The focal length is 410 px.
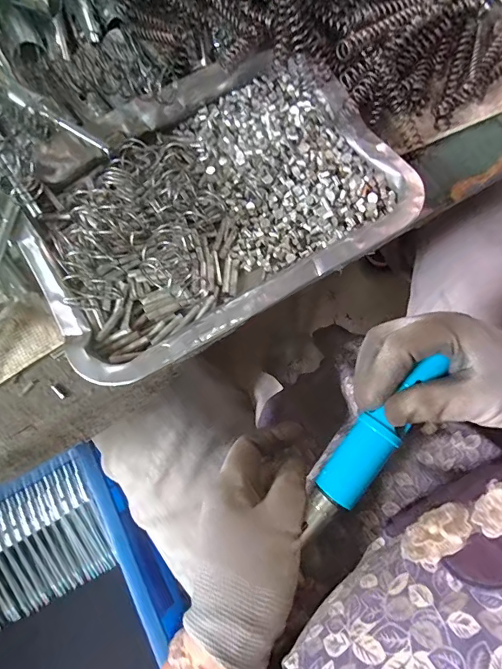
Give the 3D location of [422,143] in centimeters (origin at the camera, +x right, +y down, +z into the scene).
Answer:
(12.9, -14.4, 31.0)

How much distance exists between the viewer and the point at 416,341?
0.837 ft

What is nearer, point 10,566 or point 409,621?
point 409,621

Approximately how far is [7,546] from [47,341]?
34.5 cm

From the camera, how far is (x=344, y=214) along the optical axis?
0.934 feet

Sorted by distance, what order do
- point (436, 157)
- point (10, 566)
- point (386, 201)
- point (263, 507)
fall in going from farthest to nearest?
point (10, 566)
point (436, 157)
point (386, 201)
point (263, 507)

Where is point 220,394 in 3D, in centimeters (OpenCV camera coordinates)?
(-3.2, 6.2, 42.8)

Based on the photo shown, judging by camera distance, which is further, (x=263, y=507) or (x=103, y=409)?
(x=103, y=409)

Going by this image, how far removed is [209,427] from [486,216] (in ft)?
1.119

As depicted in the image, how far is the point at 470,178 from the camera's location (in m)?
0.310

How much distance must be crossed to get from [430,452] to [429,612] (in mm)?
133

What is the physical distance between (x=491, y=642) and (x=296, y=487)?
12.9 cm

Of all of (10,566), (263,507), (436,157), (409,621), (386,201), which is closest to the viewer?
(409,621)

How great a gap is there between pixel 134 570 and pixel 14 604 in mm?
196

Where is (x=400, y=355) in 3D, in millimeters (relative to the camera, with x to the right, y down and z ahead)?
(93, 13, 257)

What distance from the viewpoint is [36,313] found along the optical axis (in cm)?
29.3

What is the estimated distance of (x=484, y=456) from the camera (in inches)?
11.92

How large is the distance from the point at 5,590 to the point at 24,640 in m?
0.127

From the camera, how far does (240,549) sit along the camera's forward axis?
24.3 centimetres

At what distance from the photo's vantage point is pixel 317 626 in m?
0.221

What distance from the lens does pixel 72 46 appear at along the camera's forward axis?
332 millimetres

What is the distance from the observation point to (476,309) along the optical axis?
41.8cm

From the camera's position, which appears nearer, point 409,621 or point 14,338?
point 409,621
